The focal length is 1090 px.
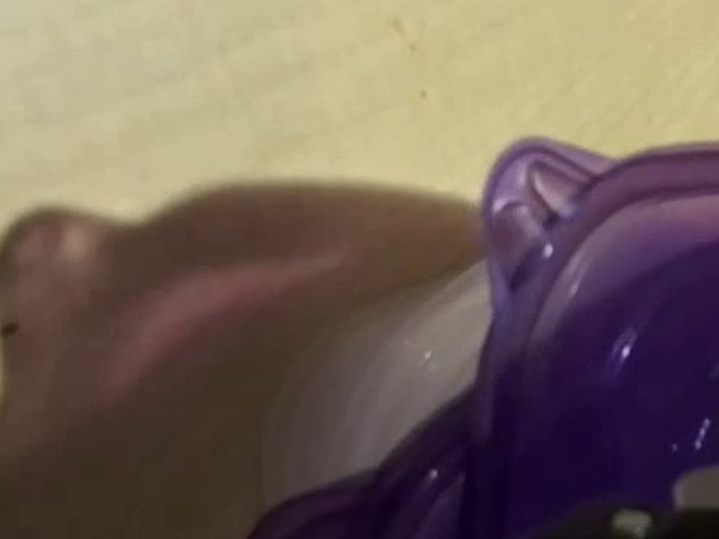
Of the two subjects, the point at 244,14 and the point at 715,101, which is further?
the point at 715,101

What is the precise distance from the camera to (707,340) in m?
0.176

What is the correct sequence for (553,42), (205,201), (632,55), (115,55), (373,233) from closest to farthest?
1. (115,55)
2. (205,201)
3. (373,233)
4. (553,42)
5. (632,55)

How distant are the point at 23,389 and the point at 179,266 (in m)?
0.040

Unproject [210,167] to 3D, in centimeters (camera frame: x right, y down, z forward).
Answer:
(-3.0, -2.2, 24.6)

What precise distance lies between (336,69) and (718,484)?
159 millimetres

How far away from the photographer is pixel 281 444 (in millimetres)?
270

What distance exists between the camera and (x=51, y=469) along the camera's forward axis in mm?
235

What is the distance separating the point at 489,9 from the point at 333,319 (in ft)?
0.307

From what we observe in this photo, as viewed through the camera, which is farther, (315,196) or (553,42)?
(553,42)

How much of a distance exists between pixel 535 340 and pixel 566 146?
0.154 metres

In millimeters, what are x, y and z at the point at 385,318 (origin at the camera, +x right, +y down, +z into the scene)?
(7, 12, 278)

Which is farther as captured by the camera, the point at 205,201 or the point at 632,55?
the point at 632,55

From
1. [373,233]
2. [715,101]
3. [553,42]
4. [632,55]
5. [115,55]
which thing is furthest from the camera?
[715,101]

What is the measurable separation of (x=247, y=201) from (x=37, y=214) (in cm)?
4.7

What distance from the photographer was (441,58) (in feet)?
0.942

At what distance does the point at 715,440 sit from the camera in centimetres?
17.5

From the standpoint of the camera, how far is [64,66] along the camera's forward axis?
22.1 centimetres

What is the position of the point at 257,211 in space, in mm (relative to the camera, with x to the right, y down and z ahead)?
(-22, -13, 257)

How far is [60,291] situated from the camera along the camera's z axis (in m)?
0.229

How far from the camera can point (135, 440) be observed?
0.247 meters

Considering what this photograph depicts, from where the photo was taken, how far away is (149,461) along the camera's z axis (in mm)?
250

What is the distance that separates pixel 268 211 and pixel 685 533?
0.157 meters
